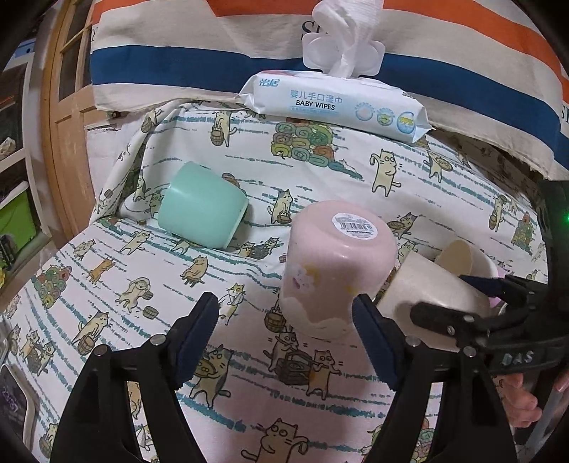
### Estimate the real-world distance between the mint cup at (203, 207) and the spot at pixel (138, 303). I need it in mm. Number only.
122

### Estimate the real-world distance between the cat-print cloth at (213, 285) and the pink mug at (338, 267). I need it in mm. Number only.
130

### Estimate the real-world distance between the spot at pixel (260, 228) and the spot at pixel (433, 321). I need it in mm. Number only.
230

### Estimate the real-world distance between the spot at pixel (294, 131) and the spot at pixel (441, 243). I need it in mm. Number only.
243

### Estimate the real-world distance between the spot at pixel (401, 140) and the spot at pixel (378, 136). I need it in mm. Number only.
30

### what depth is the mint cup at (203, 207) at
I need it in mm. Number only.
224

